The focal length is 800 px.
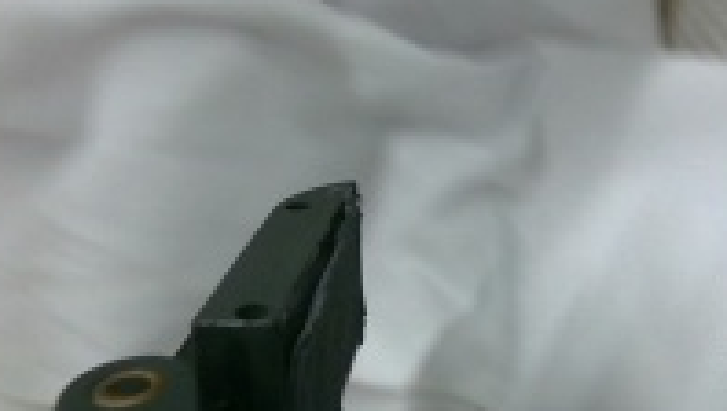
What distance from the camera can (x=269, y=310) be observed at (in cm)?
7.7

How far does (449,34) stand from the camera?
161 millimetres

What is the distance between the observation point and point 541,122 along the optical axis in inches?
6.10

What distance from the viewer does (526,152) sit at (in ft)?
0.507

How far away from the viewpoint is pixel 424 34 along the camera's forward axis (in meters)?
0.163

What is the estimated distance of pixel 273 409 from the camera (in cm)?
7.4

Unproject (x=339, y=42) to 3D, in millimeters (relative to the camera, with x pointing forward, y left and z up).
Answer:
(162, 4, 33)

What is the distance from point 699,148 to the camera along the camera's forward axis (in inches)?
5.87

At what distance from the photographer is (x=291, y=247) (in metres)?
0.089

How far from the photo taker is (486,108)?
0.157 meters

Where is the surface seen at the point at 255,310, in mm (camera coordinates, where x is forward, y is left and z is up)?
(78, 10, -10)
